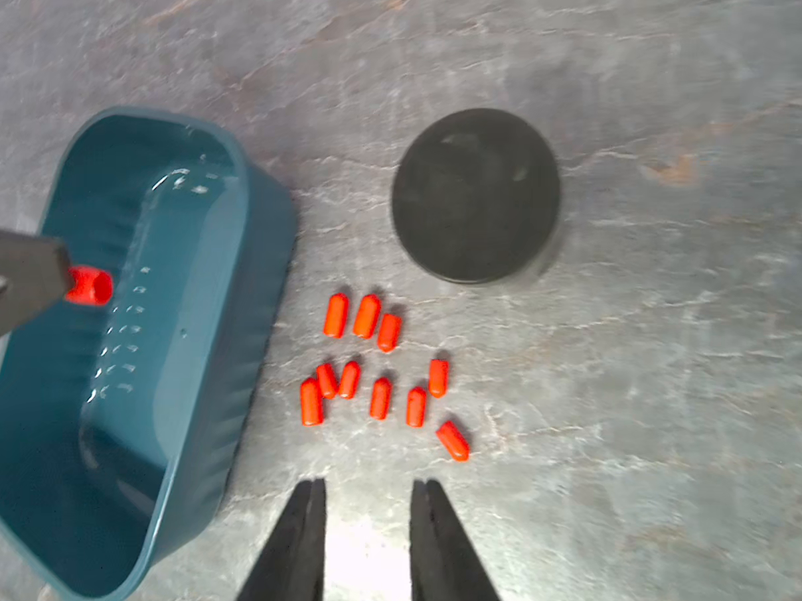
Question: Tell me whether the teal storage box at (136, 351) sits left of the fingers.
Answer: yes

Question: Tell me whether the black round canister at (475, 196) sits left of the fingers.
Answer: no

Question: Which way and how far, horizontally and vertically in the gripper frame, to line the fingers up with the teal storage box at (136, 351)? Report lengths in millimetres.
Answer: left: 166 millimetres, then down: 114 millimetres

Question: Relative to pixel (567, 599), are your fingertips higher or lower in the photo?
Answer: higher

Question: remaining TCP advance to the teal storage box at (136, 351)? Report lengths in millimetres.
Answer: 196 millimetres

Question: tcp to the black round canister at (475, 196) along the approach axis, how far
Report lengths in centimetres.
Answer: 10.8 centimetres

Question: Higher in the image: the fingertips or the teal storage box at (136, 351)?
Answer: the teal storage box at (136, 351)

